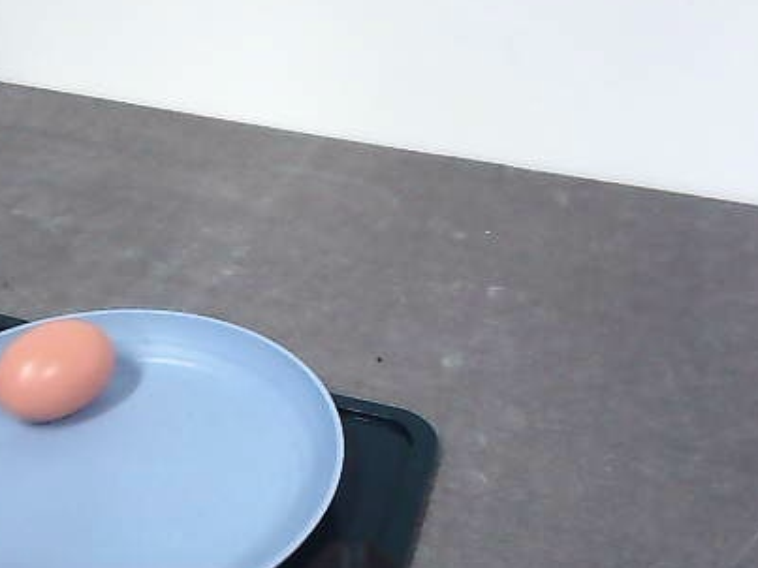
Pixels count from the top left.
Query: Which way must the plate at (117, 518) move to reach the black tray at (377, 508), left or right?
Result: Right.
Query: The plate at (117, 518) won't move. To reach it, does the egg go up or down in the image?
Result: Down.
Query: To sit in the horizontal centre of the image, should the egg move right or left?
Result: Right.
